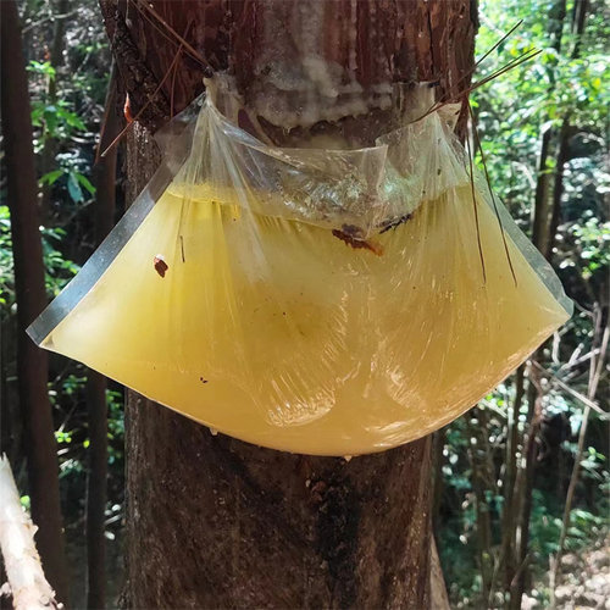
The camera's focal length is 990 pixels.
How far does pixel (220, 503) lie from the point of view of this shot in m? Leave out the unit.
0.666
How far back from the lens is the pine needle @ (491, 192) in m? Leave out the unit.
0.676
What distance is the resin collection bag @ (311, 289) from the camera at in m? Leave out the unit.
0.594
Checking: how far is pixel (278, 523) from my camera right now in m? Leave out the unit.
0.662
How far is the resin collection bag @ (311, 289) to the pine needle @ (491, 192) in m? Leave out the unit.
0.162
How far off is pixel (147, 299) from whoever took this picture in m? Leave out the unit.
0.619
